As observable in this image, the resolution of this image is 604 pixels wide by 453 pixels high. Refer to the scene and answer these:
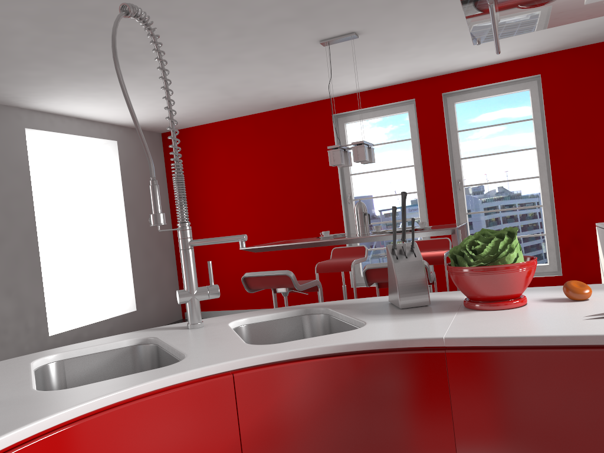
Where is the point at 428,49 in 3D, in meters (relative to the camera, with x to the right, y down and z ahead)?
(1.16, -1.63, 4.81)

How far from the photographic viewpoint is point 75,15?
129 inches

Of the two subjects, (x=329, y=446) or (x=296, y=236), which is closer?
(x=329, y=446)

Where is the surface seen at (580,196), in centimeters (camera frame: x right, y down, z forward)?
(284, -31, 533)

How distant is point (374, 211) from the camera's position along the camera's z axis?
248 inches

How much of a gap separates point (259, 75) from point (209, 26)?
1.34 m

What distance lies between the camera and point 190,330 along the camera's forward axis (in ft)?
4.99

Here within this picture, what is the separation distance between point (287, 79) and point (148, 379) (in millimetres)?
4596

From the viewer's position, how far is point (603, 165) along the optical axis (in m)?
5.24

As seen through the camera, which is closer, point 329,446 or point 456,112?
point 329,446

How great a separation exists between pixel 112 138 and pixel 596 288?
595 cm

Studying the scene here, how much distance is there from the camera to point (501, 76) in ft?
18.2

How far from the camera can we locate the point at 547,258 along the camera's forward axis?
5593 millimetres

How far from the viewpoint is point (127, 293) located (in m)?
6.50

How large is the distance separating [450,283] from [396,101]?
2.15 metres

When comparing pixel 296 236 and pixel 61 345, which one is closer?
pixel 61 345

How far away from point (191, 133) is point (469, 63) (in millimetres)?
3640

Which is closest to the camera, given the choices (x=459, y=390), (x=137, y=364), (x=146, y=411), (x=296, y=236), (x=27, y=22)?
(x=146, y=411)

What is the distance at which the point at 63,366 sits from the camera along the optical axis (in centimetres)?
140

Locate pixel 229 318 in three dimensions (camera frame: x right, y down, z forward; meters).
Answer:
(-0.23, 0.29, 1.64)

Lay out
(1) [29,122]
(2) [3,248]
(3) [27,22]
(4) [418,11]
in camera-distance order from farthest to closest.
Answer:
(1) [29,122], (2) [3,248], (4) [418,11], (3) [27,22]

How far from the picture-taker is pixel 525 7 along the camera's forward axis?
131cm

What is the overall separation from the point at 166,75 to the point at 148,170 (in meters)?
5.66
